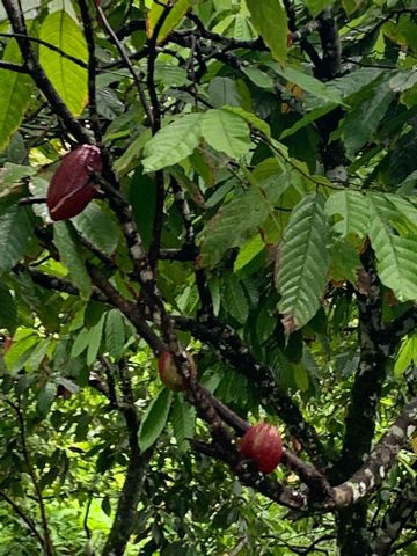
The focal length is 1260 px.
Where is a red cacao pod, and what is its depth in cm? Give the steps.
Pixel: (73, 182)
Edge pixels: (56, 219), (93, 145)
Apparent size = sqrt((93 - 56)^2 + (219 - 145)^2) = 83 px
Real size ≈ 15.4 cm
Depth = focal length * real size / apparent size = 1260 * 15.4 / 83 = 233.8 cm
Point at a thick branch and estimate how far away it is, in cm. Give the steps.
Pixel: (256, 377)
Edge pixels: (183, 316), (323, 460)
Apparent size = sqrt((323 - 183)^2 + (460 - 316)^2) = 201 px
Real size ≈ 52.3 cm
Depth = focal length * real size / apparent size = 1260 * 52.3 / 201 = 327.9 cm
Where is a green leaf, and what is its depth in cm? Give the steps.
Pixel: (304, 261)
Edge pixels: (297, 327), (312, 194)
Apparent size = sqrt((312 - 297)^2 + (327 - 194)^2) = 134 px
Real size ≈ 25.8 cm
Depth = focal length * real size / apparent size = 1260 * 25.8 / 134 = 242.6 cm
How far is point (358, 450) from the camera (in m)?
3.698
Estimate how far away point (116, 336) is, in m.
3.938
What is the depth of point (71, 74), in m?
2.507
